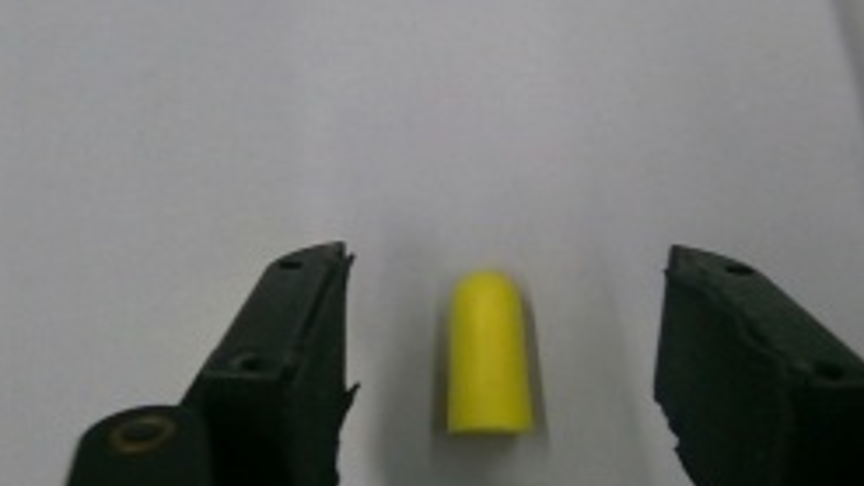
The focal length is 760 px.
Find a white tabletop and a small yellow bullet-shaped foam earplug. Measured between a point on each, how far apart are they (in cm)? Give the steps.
White tabletop: at (390, 36), depth ≈ 13.5 cm
Small yellow bullet-shaped foam earplug: at (487, 351), depth ≈ 11.4 cm
Difference across the image ≈ 5.5 cm
Depth difference = 13.5 − 11.4 = 2.1 cm
Total distance = √(difference across the image² + depth difference²) = √(5.5² + 2.1²) = 5.9 cm
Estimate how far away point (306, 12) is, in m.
0.14
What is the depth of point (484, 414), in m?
0.11
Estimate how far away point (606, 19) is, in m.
0.13
